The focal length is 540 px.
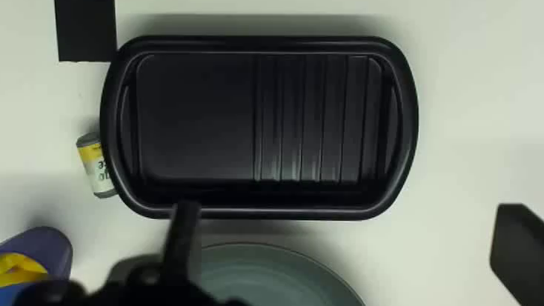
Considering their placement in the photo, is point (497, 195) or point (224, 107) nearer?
point (224, 107)

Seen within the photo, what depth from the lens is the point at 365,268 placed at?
51.0cm

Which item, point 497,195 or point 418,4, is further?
point 497,195

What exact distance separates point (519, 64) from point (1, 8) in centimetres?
43.1

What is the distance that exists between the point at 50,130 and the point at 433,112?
0.331 metres

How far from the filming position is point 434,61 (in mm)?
462

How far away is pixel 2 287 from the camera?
1.442ft

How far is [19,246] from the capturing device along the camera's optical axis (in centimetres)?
44.0

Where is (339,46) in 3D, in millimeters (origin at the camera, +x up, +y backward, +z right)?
(85, -438, 54)

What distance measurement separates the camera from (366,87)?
1.516 feet

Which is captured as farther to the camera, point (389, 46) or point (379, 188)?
point (379, 188)

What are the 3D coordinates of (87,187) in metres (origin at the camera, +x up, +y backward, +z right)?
(-0.031, -0.479, -0.165)

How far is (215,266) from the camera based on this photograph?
49.0 centimetres

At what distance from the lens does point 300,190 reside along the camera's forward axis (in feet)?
1.577

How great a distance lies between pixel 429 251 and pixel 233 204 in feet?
0.616

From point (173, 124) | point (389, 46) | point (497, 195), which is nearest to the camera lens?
point (389, 46)

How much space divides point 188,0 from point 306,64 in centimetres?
11.0

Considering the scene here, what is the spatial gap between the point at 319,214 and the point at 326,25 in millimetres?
158

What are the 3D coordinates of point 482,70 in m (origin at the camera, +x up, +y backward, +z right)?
(0.069, -0.465, 0.175)

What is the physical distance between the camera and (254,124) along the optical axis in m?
0.467

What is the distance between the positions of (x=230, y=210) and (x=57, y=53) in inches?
7.75

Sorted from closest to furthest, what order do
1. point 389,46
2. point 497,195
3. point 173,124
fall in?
point 389,46
point 173,124
point 497,195

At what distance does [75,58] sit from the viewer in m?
0.449
